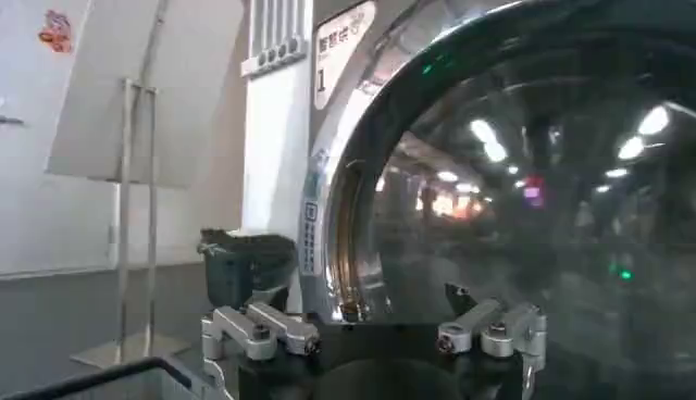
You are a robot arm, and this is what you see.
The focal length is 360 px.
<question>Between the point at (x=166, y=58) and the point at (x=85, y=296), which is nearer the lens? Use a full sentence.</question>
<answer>When the point at (x=85, y=296) and the point at (x=166, y=58) are compared by distance to the camera, the closer is the point at (x=166, y=58).</answer>
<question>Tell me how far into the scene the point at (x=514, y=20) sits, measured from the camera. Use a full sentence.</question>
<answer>The camera's distance to the point at (x=514, y=20) comes out to 0.31 metres.</answer>
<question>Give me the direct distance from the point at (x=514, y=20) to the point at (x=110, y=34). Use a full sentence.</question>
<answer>distance from the point at (x=514, y=20) to the point at (x=110, y=34) is roughly 1.39 metres</answer>
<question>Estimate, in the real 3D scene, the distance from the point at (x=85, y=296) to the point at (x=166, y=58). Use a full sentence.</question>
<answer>A straight line from the point at (x=85, y=296) to the point at (x=166, y=58) would be 1.71 metres long.</answer>
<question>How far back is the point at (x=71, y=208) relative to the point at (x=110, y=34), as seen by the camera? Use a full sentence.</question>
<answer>Taking the point at (x=110, y=34) as the reference, the point at (x=71, y=208) is farther away by 1.57 metres.</answer>
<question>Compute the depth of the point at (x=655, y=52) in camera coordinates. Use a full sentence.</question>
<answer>The camera's distance to the point at (x=655, y=52) comes out to 0.27 metres.</answer>
